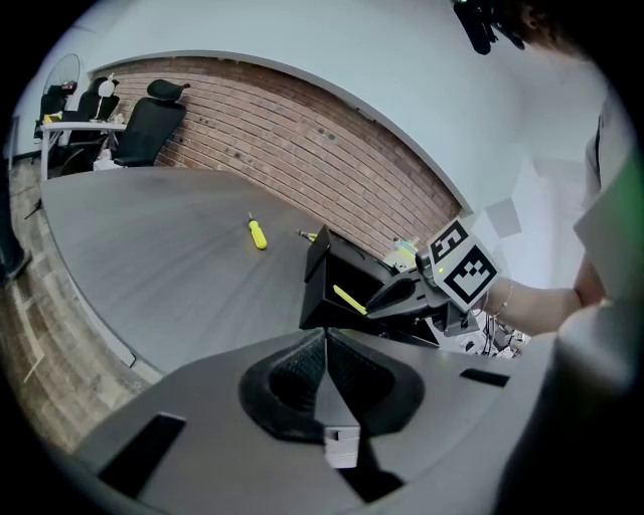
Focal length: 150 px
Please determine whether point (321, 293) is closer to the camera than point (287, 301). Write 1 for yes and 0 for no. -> 1
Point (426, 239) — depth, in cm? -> Looking through the camera, point (426, 239) is about 99.0 cm away.
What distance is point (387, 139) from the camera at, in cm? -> The distance from the camera to point (387, 139) comes out to 72.2 cm.
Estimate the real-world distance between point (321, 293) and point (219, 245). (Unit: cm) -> The actual distance between point (321, 293) and point (219, 245) is close to 17.5 cm.
